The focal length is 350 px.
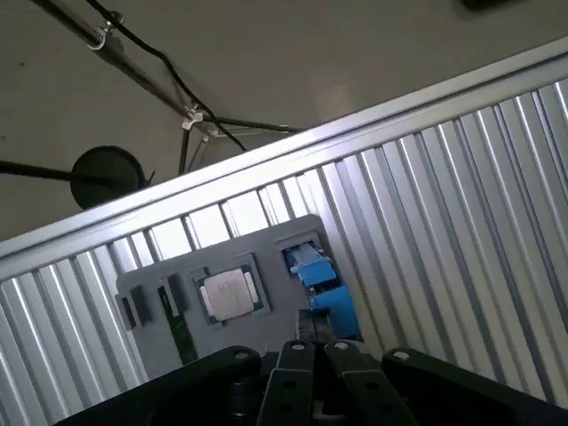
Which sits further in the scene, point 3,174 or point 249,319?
point 3,174

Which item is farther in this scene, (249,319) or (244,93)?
(244,93)

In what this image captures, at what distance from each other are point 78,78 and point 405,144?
1.23 metres

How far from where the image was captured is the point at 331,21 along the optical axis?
3.782ft

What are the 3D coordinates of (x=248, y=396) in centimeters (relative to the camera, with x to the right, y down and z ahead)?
(-1.0, 5.1, 9.7)

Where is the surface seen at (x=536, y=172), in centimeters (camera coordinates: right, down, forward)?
(24.5, -4.1, 33.6)

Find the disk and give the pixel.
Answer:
(321,282)

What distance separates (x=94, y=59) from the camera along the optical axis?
115.8 cm

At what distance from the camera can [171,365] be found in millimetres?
333

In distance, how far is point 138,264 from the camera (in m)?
0.34

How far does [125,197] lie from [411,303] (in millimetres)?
298

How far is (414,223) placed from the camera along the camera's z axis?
0.34 meters

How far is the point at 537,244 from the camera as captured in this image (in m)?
0.34

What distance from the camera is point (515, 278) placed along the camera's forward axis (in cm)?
33.7

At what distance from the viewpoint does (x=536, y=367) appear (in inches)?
13.35

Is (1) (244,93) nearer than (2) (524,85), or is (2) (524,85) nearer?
(2) (524,85)

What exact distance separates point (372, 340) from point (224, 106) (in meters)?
1.00

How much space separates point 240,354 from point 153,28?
1.31m
